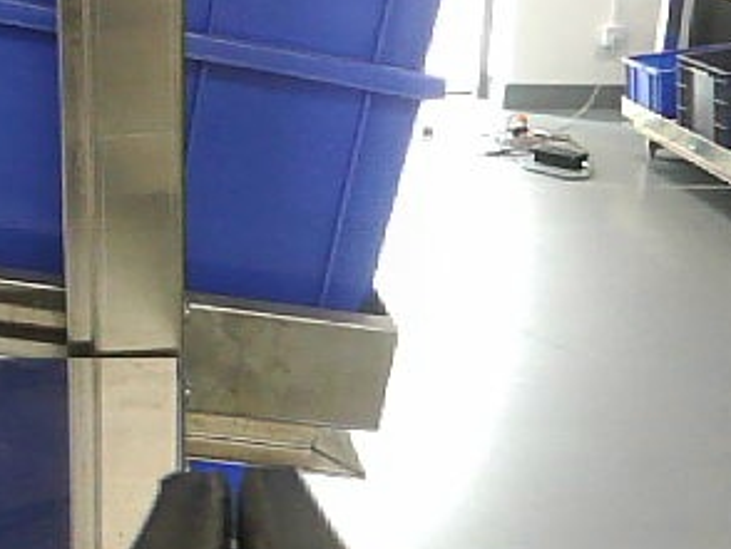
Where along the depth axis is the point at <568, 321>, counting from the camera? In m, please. 3.2 meters
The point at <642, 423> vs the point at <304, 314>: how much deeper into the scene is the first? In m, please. 2.0 meters
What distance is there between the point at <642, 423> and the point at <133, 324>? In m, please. 2.2 meters
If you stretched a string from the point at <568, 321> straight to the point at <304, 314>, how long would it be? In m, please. 2.6 meters
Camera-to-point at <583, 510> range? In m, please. 2.4 meters
